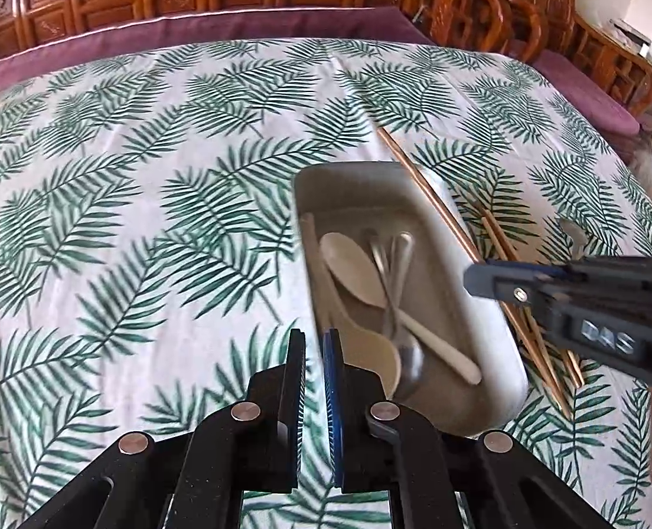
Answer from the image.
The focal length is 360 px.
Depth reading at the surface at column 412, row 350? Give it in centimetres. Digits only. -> 23.9
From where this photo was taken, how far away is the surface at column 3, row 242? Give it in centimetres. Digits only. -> 25.2
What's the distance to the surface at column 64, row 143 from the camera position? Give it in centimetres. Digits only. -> 33.5
